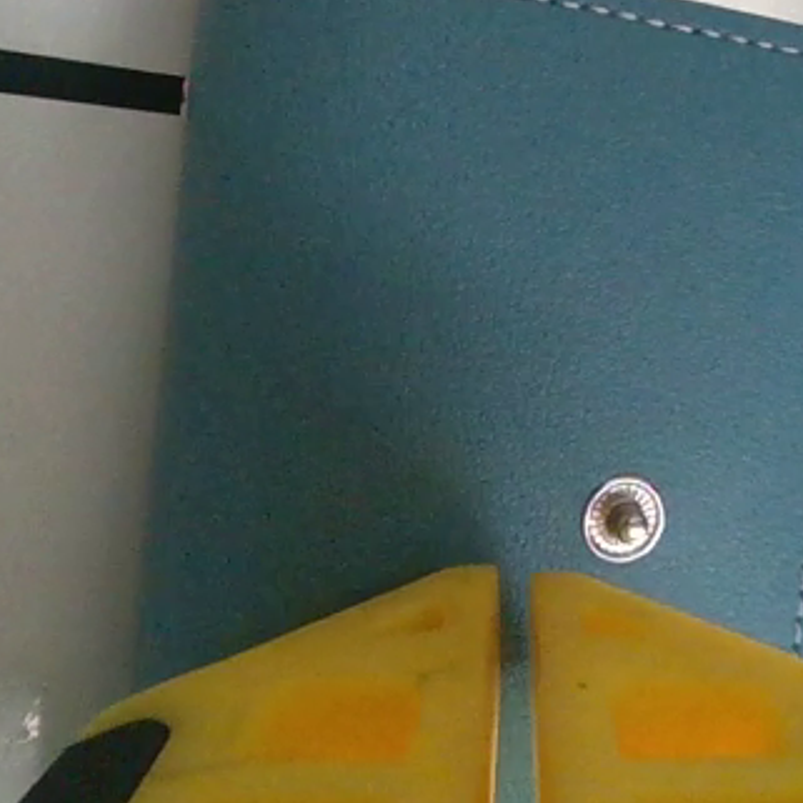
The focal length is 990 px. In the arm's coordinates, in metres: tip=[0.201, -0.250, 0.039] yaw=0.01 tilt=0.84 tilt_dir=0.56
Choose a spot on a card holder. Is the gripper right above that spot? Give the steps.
Card holder: pixel (526, 278)
Where the gripper would land: (328, 537)
Offset right in the picture ≈ 0.001 m
Offset up in the picture ≈ 0.032 m
Picture right, in the arm's axes = (cos(yaw), sin(yaw)) = (cos(0.01), sin(0.01)) = (1.000, 0.010)
Picture up, in the arm's axes = (-sin(yaw), cos(yaw)) = (-0.010, 1.000)
Move = offset right × picture right + offset up × picture up = 0.001 × (1.000, 0.010) + 0.032 × (-0.010, 1.000) = (0.001, 0.032) m
New position = tip + move = (0.201, -0.250) + (0.001, 0.032) = (0.202, -0.218) m
Length of the move = √(0.001² + 0.032²) = 0.032 m
Lined up (within 0.02 m)? 0.032 ≥ 0.02, so no
